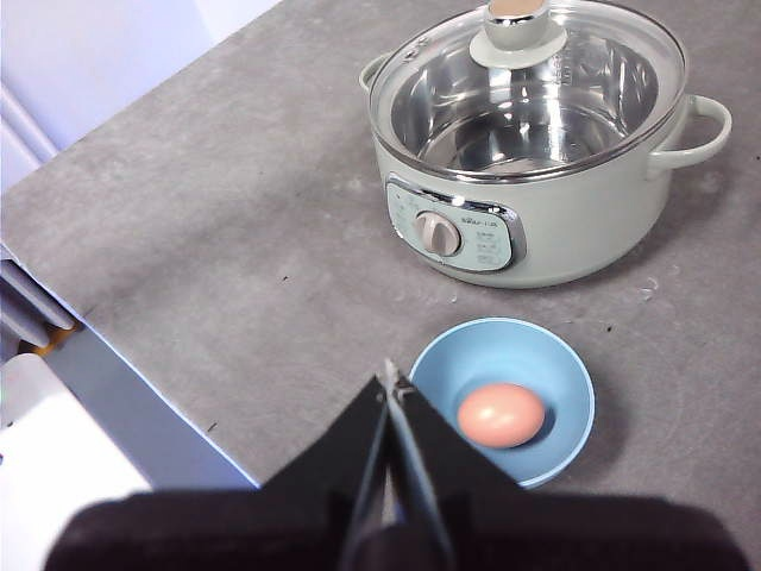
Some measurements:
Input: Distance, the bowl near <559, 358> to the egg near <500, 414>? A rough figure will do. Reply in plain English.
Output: That's roughly 6 cm.
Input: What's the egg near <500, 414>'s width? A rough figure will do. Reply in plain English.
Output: Best guess: 6 cm.
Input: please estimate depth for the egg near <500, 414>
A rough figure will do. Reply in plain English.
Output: I'd estimate 36 cm.
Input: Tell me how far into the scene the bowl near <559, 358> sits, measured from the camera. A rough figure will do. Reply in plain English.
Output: Estimated at 37 cm.
